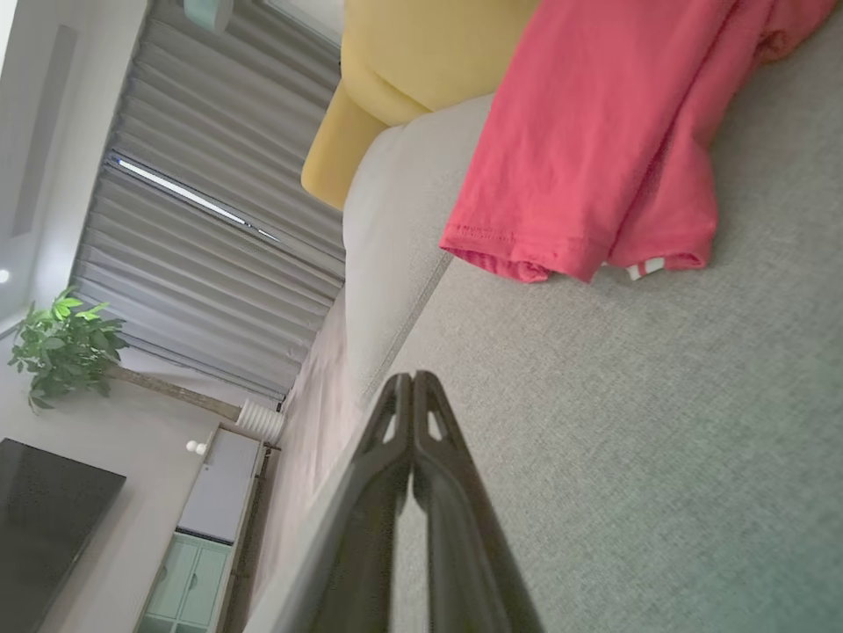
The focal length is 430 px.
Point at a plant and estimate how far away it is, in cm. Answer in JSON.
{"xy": [66, 352], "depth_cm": 291.0}
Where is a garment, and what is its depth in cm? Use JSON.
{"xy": [588, 192], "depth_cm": 18.4}
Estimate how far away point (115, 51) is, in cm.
287.3
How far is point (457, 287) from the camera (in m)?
0.36
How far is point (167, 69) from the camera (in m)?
3.01
